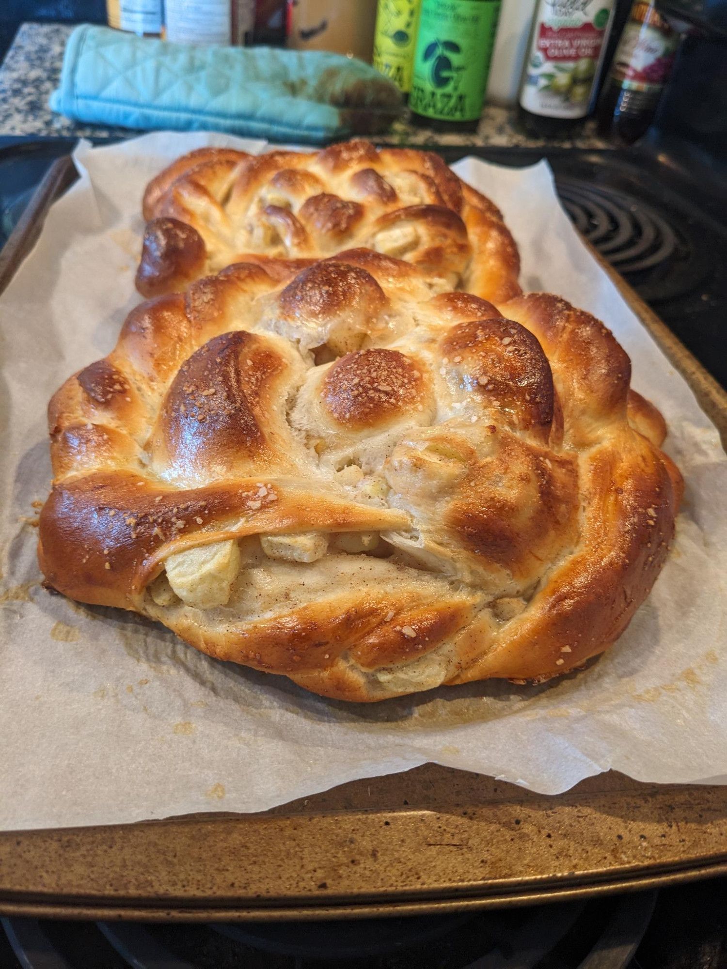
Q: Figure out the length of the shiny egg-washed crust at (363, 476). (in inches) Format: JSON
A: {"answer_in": 10.0}
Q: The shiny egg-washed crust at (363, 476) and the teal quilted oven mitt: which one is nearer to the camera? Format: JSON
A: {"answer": "shiny egg-washed crust"}
